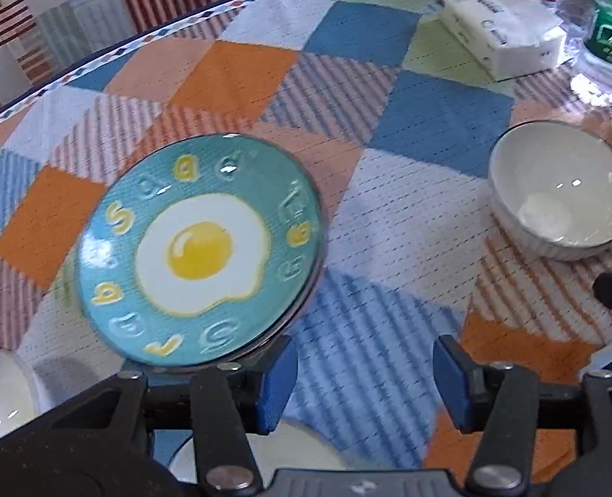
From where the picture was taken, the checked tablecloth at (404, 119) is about 428 mm away.
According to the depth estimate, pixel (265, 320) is 297 mm from the camera.
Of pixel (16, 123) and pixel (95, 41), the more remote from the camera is pixel (95, 41).
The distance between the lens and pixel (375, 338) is 327 mm.
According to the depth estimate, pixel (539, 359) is 295 mm from the camera.
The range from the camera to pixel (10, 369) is 303 mm.
